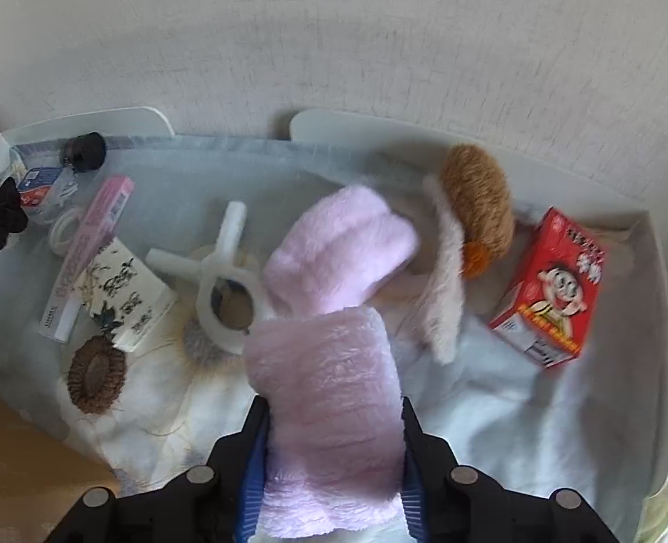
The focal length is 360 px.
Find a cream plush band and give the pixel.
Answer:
(446, 280)

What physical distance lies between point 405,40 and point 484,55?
4.1 cm

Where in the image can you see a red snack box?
(554, 292)

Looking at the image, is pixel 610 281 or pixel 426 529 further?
pixel 610 281

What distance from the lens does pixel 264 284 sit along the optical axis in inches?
7.35

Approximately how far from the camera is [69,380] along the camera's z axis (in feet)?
0.55

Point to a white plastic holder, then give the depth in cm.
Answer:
(225,280), 19.2 cm

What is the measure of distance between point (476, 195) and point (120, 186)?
23.4 cm

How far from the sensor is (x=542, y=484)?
13.6 cm

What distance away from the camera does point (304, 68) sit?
0.18m

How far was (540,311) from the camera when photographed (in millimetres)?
152

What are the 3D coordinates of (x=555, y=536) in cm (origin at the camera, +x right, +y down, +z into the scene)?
(4.6, 5.1, 4.7)

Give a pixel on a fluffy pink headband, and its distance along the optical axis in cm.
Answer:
(330,397), 9.8 cm

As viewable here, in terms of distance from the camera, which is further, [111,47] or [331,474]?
[111,47]

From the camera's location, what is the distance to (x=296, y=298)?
179mm

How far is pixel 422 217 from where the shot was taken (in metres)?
0.20

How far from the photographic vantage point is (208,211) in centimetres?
21.2

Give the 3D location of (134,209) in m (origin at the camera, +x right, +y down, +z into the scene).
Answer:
(-0.137, -0.047, 0.219)

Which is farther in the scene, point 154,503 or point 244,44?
point 244,44

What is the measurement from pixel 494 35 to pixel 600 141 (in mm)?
88
